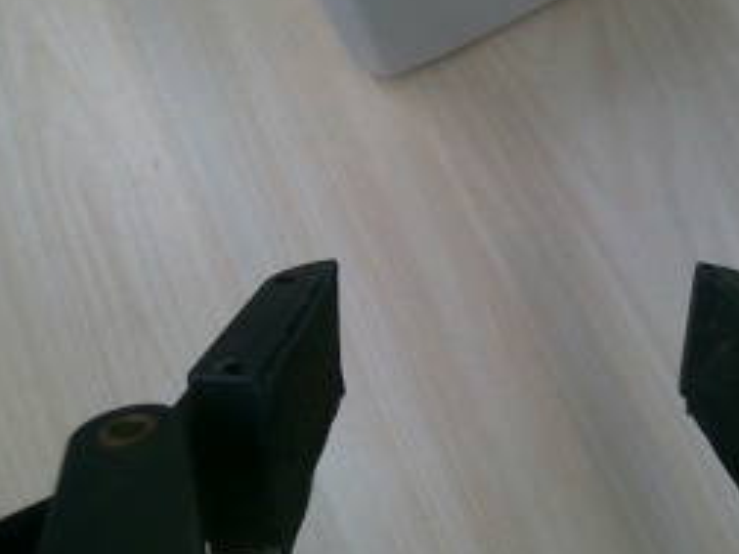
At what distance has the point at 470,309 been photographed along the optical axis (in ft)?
0.699

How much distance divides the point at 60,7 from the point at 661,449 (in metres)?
0.263

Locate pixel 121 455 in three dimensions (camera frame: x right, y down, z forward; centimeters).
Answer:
(-2.4, 1.8, 6.7)

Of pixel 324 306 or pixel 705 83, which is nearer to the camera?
pixel 324 306

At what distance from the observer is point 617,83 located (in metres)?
0.210

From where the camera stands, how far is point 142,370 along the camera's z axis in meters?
0.229

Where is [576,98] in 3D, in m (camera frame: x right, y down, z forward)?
(0.072, -0.062, 0.212)

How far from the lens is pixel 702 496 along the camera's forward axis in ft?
0.646

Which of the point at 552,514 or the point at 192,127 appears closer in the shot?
the point at 552,514

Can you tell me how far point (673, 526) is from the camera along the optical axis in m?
0.198

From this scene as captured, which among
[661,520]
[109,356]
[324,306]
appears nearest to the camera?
[324,306]

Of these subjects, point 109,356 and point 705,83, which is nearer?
point 705,83

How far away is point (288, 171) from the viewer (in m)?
0.226

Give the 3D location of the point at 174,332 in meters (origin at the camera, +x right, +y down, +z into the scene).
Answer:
(-0.065, 0.019, 0.229)

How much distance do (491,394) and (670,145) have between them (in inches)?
4.12

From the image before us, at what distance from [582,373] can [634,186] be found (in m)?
0.066

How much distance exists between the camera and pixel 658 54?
0.684ft

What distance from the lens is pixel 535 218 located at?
0.694ft

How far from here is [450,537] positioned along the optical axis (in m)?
0.209

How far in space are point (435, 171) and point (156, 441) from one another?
0.164 metres

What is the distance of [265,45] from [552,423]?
0.165 m

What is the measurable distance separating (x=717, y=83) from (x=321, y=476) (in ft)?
0.624

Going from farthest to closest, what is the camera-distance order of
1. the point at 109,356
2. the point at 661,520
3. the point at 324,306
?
the point at 109,356
the point at 661,520
the point at 324,306
